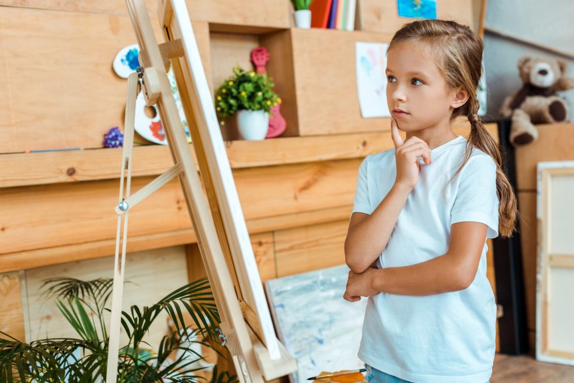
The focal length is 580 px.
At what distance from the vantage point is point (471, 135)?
1056 mm

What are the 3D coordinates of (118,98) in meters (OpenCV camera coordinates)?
(-0.53, -0.29, 1.82)

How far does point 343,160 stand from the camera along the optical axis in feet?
7.61

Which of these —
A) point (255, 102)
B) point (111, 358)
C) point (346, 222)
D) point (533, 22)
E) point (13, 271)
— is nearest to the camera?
point (111, 358)

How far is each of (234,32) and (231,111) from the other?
0.39m

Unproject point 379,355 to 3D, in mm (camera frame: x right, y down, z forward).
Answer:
(161, 285, 1009)

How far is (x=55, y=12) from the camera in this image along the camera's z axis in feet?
5.61

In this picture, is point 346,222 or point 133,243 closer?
point 133,243

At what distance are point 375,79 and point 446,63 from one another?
4.70ft

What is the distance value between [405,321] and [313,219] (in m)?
1.28

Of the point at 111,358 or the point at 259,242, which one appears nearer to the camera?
the point at 111,358

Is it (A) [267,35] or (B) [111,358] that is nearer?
(B) [111,358]

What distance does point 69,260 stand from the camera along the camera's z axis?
1.75 meters

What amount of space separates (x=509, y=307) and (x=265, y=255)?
1321 mm

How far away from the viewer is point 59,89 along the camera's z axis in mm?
1723

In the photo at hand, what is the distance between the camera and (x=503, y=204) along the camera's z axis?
1064 millimetres

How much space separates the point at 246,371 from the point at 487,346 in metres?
0.40

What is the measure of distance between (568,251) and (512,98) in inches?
30.6

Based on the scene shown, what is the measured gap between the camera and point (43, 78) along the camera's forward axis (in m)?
1.70

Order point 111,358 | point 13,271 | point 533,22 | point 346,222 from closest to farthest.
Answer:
point 111,358 < point 13,271 < point 346,222 < point 533,22

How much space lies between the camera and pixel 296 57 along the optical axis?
2.18m

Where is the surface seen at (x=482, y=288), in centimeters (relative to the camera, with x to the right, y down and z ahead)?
(33, 17, 99)

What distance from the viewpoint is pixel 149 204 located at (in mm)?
1886
